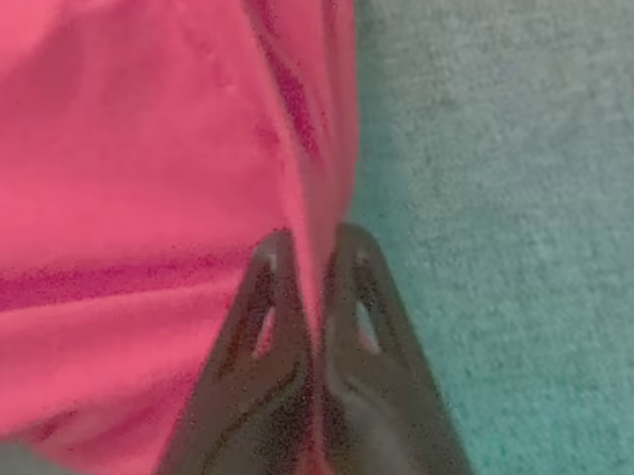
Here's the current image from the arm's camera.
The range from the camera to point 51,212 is 4.9 inches.
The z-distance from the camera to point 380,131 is 5.0 inches.
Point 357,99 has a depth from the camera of 5.1 inches.
